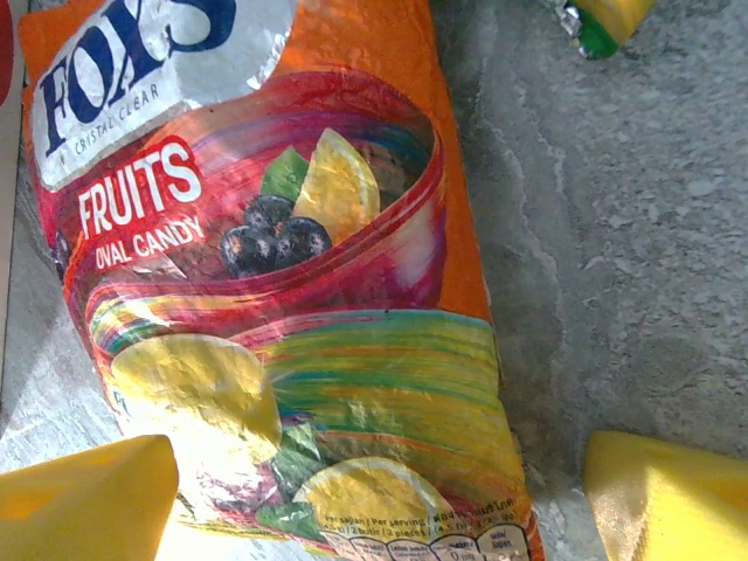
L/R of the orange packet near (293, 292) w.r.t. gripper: Left.
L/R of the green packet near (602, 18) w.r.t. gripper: Right.
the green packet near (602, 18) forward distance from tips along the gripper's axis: 0.6 centimetres.
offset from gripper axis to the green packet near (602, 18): Right by 3.2 centimetres; up by 7.8 centimetres.
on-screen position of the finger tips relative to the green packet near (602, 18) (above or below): Below.
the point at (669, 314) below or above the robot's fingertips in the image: Above.
